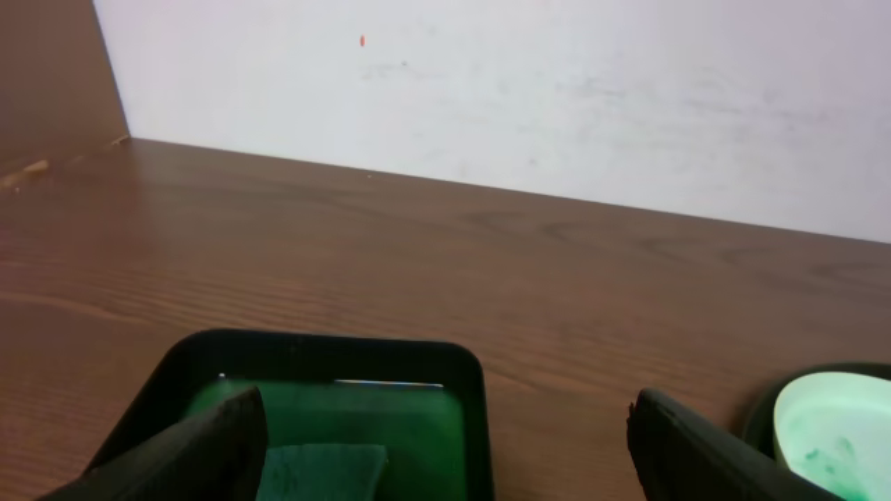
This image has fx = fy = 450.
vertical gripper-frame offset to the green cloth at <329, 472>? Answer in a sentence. Offset is 123 mm down.
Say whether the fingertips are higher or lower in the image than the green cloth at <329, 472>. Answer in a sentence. The fingertips are higher in the image.
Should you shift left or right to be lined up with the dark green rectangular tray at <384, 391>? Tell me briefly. Left, that's it.
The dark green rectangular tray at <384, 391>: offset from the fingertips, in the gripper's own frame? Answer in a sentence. In the gripper's own frame, the offset from the fingertips to the dark green rectangular tray at <384, 391> is 42 mm to the left, 144 mm down and 158 mm forward.
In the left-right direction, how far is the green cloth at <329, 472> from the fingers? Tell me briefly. For the green cloth at <329, 472>: 58 mm to the left.
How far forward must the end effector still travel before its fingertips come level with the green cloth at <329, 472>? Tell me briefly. About 80 mm along the axis.
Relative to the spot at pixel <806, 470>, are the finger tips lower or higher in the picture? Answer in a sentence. The finger tips are higher in the picture.
